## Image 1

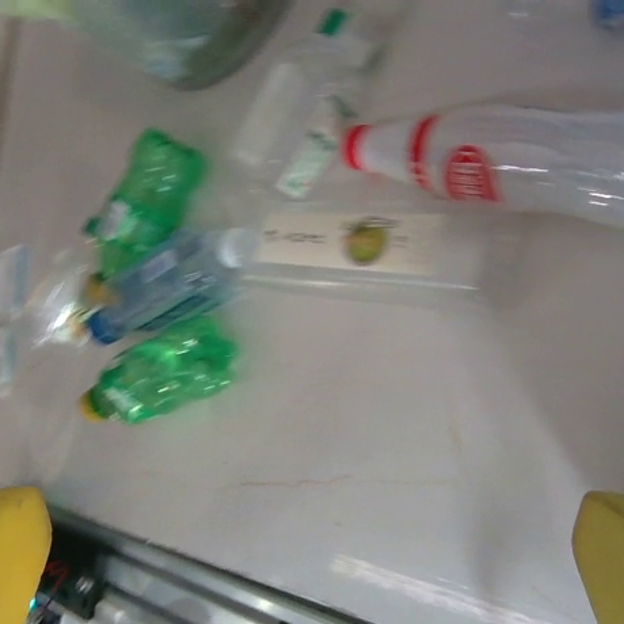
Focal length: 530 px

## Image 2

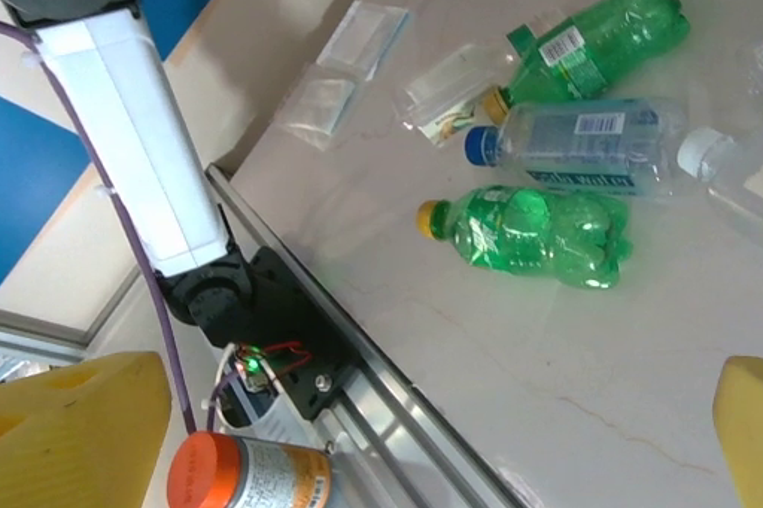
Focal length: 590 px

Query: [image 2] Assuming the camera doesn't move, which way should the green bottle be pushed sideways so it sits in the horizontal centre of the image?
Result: left
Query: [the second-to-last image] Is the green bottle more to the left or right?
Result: left
